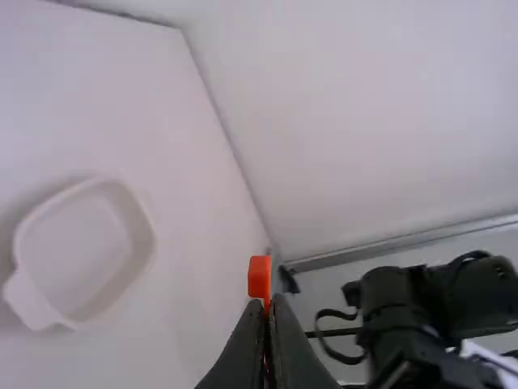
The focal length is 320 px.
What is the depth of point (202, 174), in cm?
75.1
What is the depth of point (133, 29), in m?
0.642
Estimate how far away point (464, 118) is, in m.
0.803
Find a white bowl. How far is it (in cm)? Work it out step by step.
Pixel: (85, 243)
Endpoints: (35, 208), (115, 301)
Size in pixels = sqrt((115 - 35)**2 + (301 - 208)**2) = 123 px
Real size ~ 14.3 cm
Distance = focal length * real size / size in pixels = 320 * 14.3 / 123 = 37.2 cm
